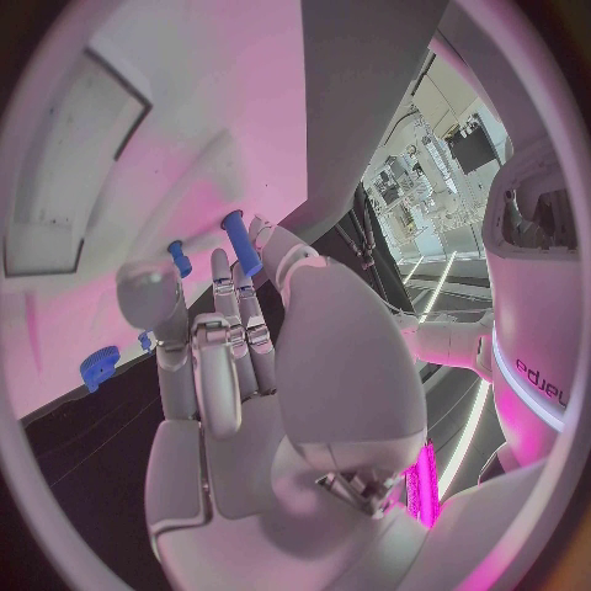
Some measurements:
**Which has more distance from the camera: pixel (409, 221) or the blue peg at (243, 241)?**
Pixel (409, 221).

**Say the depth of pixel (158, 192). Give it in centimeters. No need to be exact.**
6cm.

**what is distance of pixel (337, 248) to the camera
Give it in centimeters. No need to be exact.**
66cm.

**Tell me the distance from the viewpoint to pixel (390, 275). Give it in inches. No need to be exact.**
54in.

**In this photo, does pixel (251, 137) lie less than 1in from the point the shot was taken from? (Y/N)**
N.

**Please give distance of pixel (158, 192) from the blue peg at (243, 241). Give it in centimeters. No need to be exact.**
7cm.

